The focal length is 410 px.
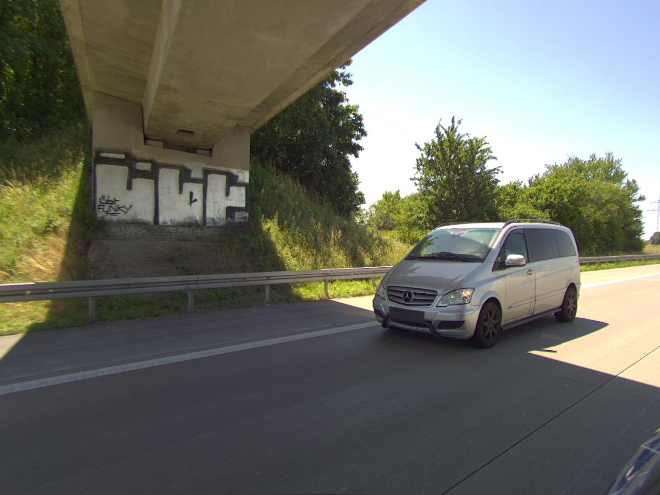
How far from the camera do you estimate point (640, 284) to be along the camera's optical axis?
49.3ft

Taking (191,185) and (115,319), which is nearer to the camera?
(115,319)

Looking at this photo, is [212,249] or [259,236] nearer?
[212,249]

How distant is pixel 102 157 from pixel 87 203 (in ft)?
5.46

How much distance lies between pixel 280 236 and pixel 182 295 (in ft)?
16.1

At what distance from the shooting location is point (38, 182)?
14.1m

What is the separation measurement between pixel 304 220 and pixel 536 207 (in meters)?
20.9

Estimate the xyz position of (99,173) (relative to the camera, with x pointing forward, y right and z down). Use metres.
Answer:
(13.65, -7.75, -2.40)

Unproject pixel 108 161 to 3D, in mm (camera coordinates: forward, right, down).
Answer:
(13844, -7547, -2839)

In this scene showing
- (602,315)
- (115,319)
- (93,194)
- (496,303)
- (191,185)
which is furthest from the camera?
(191,185)

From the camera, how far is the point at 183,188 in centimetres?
1554

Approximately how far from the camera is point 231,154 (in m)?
16.8

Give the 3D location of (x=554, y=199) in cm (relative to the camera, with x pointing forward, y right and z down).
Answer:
(3297, 1793, -371)

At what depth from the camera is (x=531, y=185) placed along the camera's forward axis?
36.3 m

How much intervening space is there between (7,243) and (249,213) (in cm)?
872

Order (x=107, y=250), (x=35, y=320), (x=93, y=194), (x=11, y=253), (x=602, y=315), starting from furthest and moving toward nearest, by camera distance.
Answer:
(x=93, y=194) > (x=107, y=250) > (x=11, y=253) > (x=602, y=315) > (x=35, y=320)

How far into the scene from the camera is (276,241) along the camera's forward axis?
49.8 ft

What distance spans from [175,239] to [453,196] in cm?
2302

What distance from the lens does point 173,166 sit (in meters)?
15.3

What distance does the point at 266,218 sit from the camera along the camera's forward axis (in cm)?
1782

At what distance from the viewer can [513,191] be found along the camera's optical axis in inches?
1348

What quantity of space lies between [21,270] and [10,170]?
7.58 meters

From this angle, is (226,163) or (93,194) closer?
(93,194)
